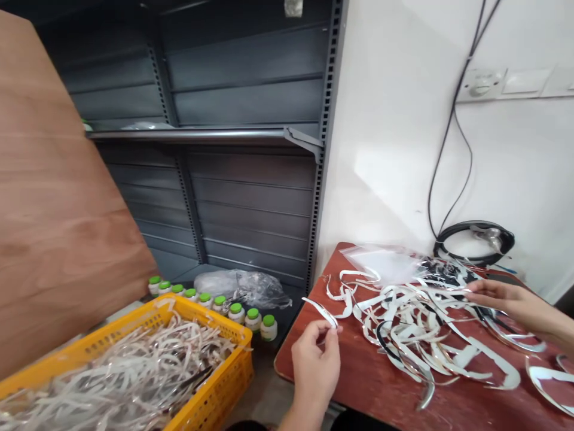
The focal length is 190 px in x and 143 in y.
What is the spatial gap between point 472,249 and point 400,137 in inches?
22.97

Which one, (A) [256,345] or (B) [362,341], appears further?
(A) [256,345]

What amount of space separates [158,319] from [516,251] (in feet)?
4.46

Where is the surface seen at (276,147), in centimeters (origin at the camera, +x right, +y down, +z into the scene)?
(-3.0, -28.7, 60.9)

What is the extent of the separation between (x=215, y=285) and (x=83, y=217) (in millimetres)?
611

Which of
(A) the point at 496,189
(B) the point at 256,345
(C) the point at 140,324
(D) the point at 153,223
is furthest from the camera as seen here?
(D) the point at 153,223

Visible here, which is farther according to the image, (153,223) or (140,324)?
(153,223)

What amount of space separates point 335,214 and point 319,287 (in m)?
0.39

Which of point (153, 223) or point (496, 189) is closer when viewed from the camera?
point (496, 189)

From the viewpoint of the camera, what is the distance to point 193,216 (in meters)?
1.11

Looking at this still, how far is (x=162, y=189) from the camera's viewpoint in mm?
1074

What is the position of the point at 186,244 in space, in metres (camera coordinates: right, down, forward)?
(-0.634, 0.247, 1.264)

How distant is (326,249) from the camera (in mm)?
898

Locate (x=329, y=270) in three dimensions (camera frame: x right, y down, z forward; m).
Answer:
(0.138, 0.235, 0.602)

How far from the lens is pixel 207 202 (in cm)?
104.2

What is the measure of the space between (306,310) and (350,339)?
111 millimetres

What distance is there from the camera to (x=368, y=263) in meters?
0.63

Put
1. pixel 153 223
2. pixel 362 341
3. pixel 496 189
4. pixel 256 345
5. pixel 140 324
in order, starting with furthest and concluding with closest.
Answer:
pixel 153 223, pixel 256 345, pixel 140 324, pixel 496 189, pixel 362 341

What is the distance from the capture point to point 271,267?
1027 millimetres

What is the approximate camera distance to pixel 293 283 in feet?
3.30

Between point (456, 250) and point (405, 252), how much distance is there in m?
0.17

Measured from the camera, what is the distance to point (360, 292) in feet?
1.65

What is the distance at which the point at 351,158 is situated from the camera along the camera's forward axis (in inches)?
25.77
